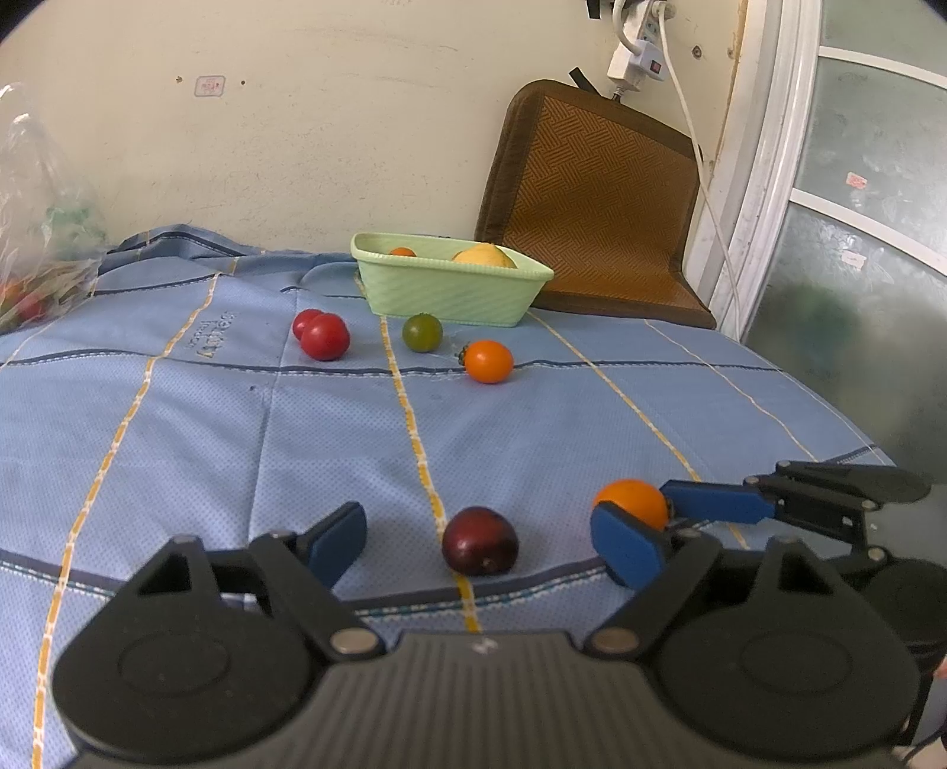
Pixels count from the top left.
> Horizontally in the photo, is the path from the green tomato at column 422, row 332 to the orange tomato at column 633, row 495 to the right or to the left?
right
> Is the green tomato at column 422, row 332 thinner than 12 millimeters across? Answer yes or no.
no
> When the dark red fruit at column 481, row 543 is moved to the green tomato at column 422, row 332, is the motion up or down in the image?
up
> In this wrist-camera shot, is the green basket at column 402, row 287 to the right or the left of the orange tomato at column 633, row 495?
left
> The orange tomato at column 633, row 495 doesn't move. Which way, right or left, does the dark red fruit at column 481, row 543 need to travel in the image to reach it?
right
